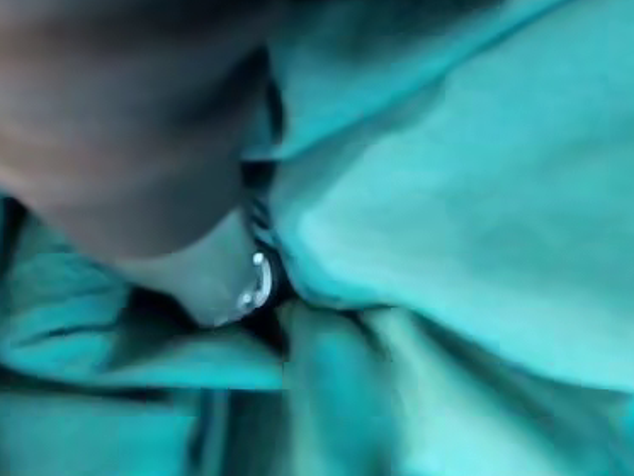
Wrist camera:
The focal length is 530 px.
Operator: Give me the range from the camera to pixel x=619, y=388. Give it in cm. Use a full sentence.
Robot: Looking through the camera, pixel x=619, y=388 is about 7.6 centimeters away.
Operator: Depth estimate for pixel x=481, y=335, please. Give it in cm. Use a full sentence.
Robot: Seen from the camera, pixel x=481, y=335 lies at a depth of 8.0 centimeters.
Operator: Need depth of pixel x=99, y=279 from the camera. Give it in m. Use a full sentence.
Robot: The z-distance from the camera to pixel x=99, y=279 is 0.087 meters.
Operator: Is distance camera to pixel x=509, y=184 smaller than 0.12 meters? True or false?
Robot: true
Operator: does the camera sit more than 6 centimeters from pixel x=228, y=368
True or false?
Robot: true
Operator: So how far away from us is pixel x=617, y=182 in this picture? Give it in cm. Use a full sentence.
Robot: The distance from the camera to pixel x=617, y=182 is 7.0 centimeters.
